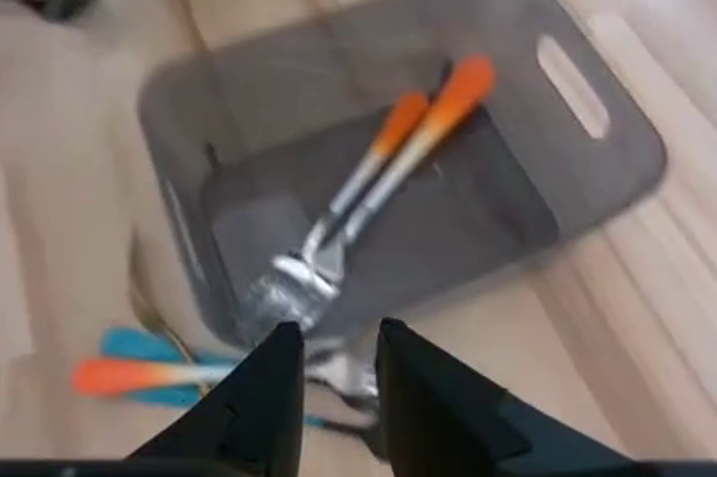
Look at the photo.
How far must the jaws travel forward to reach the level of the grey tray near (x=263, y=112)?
~233 mm
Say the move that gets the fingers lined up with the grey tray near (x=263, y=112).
27 mm to the left, 13 mm up
